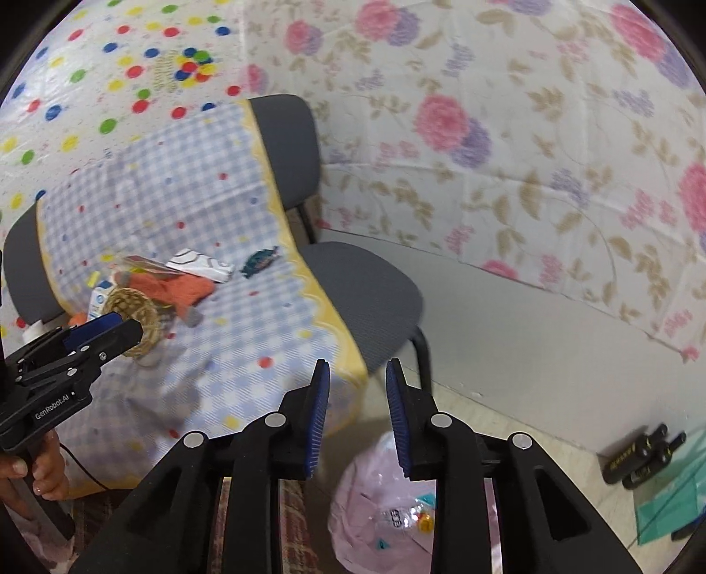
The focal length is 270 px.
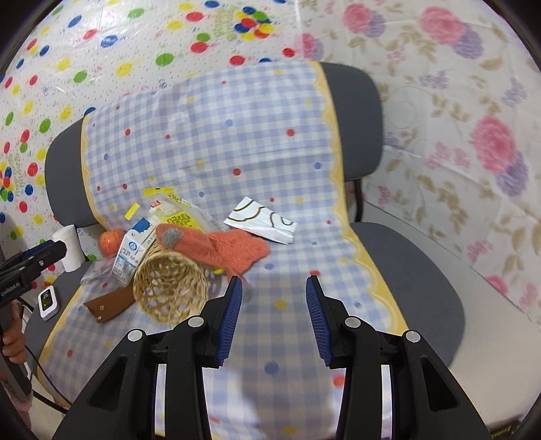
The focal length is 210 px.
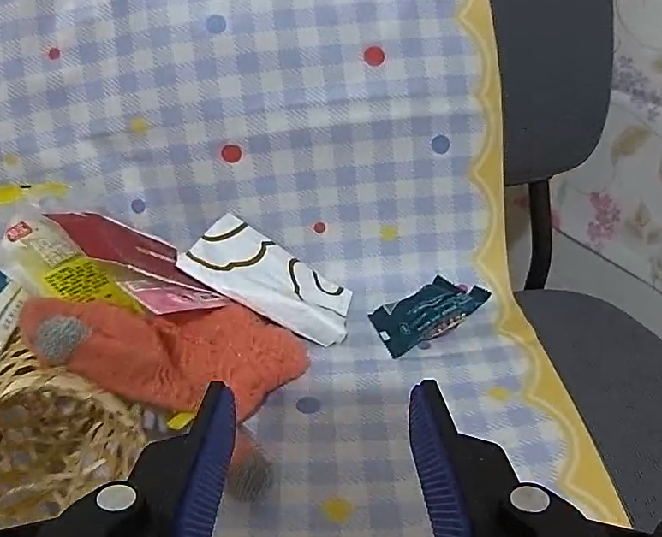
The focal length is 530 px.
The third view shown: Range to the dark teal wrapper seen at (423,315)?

37.1 cm

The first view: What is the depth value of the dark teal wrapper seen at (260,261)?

47.8 cm

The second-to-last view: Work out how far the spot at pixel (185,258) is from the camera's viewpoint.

21.4 cm

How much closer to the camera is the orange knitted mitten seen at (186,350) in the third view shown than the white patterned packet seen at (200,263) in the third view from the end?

16.2 cm

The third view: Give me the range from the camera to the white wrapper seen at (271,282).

37.8 cm

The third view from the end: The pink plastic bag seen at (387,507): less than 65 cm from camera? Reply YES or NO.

YES

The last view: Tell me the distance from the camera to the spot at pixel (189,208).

40.6 cm

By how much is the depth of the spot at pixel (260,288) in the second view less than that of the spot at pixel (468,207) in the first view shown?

16.5 cm

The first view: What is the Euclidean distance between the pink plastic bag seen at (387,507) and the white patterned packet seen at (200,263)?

54.2 cm

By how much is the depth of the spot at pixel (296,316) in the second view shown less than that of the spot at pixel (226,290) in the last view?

10.6 cm

